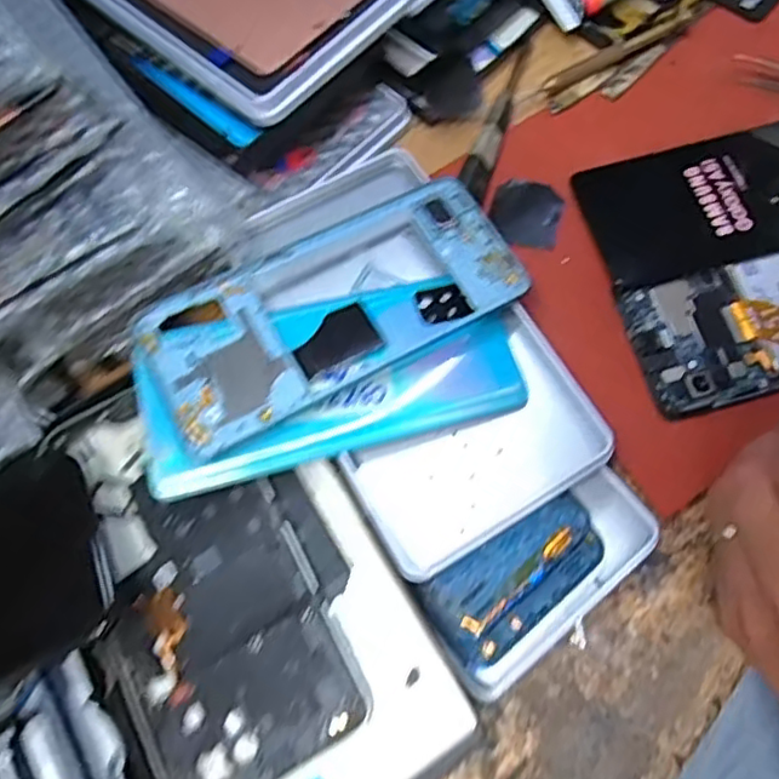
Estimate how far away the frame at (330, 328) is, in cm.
32.0
